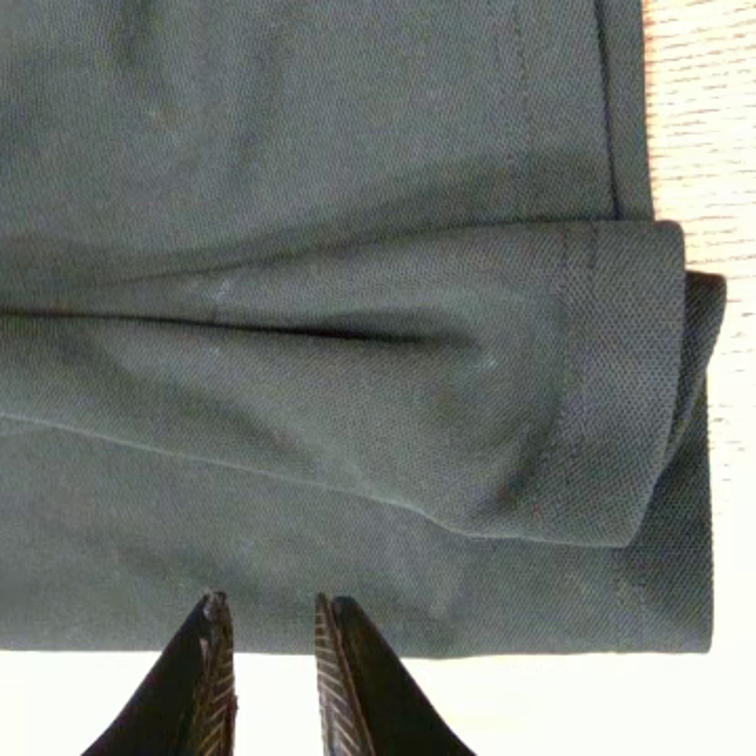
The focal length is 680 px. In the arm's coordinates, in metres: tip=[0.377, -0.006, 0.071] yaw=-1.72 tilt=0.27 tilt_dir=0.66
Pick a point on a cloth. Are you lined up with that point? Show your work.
Cloth: at (162, 301)
Spot straight below the gripper: (354, 442)
Offset right in the image ≈ -0.050 m
Offset up in the image ≈ 0.033 m
Image right, in the arm's axes = (cos(yaw), sin(yaw)) = (cos(-1.72), sin(-1.72)) = (-0.149, -0.989)
Image up, in the arm's axes = (-sin(yaw), cos(yaw)) = (0.989, -0.149)
Move = offset right × image right + offset up × image up = -0.050 × (-0.149, -0.989) + 0.033 × (0.989, -0.149) = (0.040, 0.045) m
New position = tip + move = (0.377, -0.006) + (0.040, 0.045) = (0.417, 0.039) m
Length of the move = √(0.040² + 0.045²) = 0.060 m
Lined up (within 0.02 m)? 0.060 ≥ 0.02, so no
